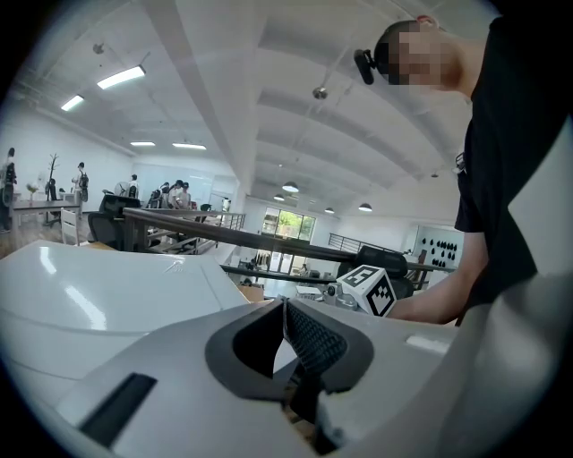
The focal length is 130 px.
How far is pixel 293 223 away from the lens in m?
5.683

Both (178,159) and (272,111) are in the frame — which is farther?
(178,159)

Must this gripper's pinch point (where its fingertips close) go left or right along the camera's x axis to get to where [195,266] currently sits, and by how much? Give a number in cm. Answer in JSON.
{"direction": "left", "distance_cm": 19.8}

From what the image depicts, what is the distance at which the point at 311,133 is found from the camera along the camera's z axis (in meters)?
3.022

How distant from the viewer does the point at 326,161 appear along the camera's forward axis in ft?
12.985

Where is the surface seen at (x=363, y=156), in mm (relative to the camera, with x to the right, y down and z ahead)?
(2271, -2144, 3340)

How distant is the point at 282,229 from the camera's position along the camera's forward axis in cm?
567.8

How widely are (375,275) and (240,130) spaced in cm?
303.3

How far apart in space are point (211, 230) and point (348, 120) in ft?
11.290

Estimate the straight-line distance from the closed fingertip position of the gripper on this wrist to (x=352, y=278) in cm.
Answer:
14.7

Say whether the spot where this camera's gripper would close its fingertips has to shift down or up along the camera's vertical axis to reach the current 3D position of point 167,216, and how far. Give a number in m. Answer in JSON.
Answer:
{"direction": "up", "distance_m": 0.136}

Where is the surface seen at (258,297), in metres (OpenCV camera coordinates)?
(-0.138, 0.336, 0.627)

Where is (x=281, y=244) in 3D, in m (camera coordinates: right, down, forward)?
(-0.026, 0.086, 0.795)

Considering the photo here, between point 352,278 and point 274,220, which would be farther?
point 274,220

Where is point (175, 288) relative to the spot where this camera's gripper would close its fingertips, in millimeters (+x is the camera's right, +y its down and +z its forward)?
(-171, 33, 48)

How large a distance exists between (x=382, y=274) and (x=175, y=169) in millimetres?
6275

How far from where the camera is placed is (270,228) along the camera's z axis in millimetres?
5645

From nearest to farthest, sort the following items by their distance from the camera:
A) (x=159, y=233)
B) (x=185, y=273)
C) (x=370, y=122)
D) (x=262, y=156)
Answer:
(x=185, y=273) < (x=159, y=233) < (x=370, y=122) < (x=262, y=156)

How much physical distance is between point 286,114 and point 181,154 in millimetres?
4109

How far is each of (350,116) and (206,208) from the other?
3.544m

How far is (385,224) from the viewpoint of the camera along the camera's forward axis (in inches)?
184.81

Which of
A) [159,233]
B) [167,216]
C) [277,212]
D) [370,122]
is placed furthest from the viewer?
[277,212]

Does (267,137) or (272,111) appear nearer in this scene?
(272,111)

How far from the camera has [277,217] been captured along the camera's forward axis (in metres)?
5.617

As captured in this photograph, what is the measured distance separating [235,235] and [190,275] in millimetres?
554

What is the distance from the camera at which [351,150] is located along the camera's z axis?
3.253 m

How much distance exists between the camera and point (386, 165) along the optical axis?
3.354 meters
